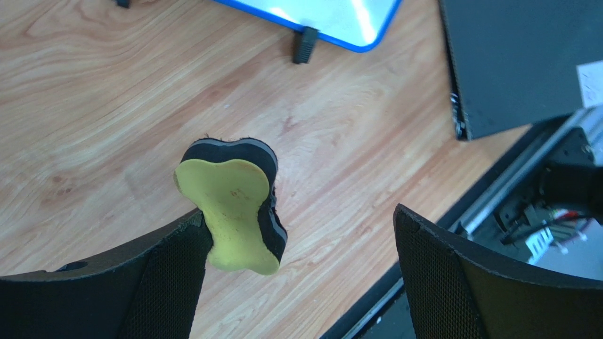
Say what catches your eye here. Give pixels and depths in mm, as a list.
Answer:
- board (332, 17): 274 mm
- yellow-and-black eraser (230, 212): 127 mm

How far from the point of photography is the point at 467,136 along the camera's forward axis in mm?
365

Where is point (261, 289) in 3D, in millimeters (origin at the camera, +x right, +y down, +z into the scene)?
(-44, 117, 304)

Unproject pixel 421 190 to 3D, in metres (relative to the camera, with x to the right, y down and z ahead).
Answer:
(0.138, 0.022, 0.364)

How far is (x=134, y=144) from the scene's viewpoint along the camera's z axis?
257 mm

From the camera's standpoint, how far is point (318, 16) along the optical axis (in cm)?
27.3

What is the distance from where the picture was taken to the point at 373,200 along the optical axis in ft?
1.122

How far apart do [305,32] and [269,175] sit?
7.66 inches

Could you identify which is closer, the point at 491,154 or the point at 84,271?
the point at 84,271

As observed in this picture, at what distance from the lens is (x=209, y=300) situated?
0.288 m

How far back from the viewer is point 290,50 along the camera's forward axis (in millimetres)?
297

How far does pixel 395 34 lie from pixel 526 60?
19.8 cm

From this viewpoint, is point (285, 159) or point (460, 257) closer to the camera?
point (460, 257)

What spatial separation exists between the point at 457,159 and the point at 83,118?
39.4 cm

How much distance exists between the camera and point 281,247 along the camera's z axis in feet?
0.484

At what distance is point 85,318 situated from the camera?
0.063 metres

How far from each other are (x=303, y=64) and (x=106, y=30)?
0.554ft

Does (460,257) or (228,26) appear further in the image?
(228,26)
